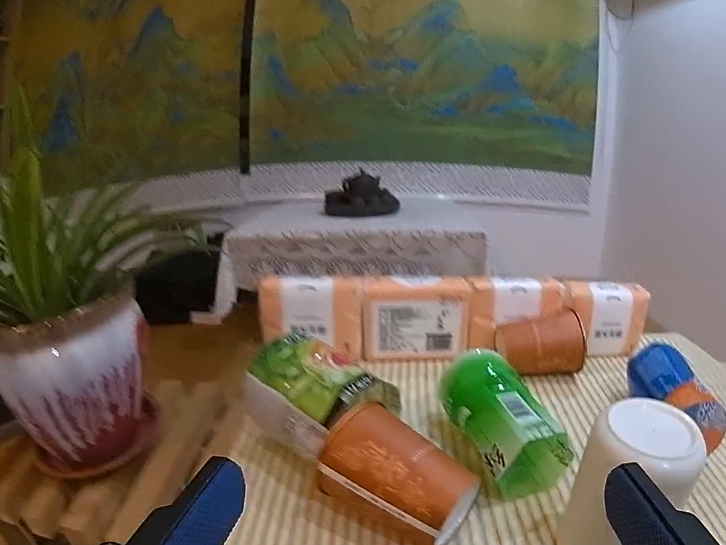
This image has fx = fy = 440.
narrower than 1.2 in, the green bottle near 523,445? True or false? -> False
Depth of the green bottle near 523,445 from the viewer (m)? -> 0.267 m
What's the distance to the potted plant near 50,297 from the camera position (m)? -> 0.250 m
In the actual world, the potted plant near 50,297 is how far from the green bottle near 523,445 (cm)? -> 37.2 cm
